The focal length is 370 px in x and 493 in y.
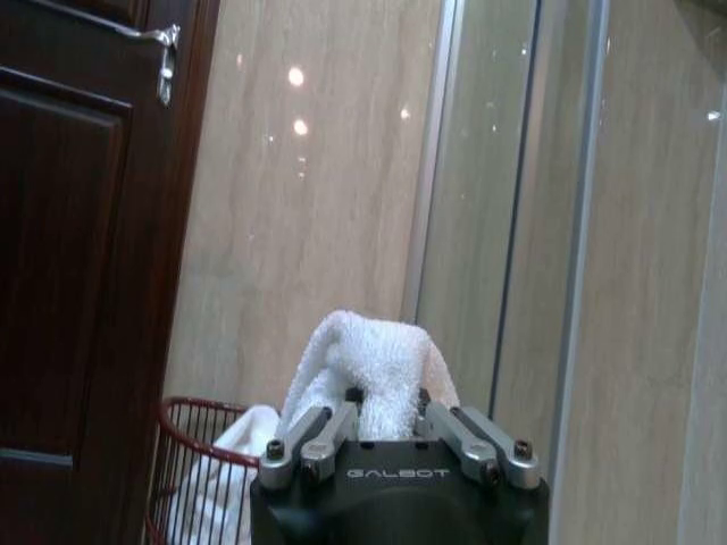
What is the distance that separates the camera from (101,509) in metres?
0.84

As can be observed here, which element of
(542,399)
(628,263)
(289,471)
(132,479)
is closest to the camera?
(289,471)

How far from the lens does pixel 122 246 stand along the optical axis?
2.835 ft

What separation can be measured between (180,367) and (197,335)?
2.41 inches

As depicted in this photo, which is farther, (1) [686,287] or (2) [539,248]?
(1) [686,287]

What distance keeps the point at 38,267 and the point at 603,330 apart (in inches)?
54.51

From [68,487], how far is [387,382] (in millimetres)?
1005

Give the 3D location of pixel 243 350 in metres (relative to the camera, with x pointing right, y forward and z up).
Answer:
(-0.276, 0.810, -0.122)

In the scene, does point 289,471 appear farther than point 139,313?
No

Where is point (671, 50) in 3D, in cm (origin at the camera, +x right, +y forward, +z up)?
(85.0, 103.7, 47.4)

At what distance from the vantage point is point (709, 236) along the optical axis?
1028mm

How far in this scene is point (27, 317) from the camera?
0.83 metres

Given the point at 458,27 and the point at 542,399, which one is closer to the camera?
the point at 542,399

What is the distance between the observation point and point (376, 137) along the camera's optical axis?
879 mm

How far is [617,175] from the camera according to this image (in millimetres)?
991

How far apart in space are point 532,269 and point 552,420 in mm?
143

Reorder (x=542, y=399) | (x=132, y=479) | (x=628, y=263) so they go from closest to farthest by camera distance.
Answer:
(x=542, y=399)
(x=132, y=479)
(x=628, y=263)

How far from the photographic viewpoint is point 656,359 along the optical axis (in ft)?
3.26

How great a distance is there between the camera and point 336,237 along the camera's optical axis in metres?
0.85

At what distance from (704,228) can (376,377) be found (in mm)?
1271

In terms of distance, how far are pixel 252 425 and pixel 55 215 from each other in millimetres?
603

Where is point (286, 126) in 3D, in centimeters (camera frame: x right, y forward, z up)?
(-18.7, 84.1, 25.6)

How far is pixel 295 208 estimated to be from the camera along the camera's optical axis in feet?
2.75
